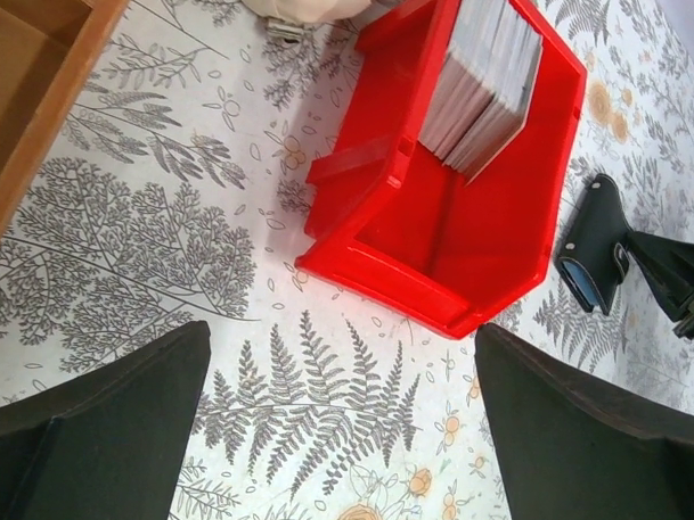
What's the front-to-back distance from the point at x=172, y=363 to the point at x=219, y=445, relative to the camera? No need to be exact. ~0.12 m.
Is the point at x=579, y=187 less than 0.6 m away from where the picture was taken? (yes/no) Yes.
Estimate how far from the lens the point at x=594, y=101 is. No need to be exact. ~0.45 m.
